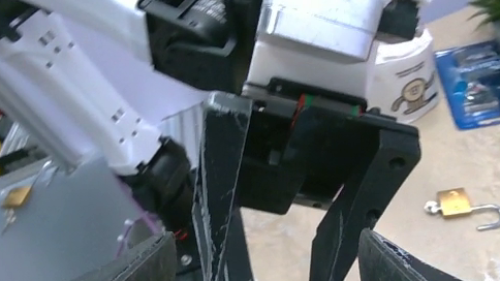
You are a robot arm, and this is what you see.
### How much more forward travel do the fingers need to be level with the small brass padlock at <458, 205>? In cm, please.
21.4 cm.

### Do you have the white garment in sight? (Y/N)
N.

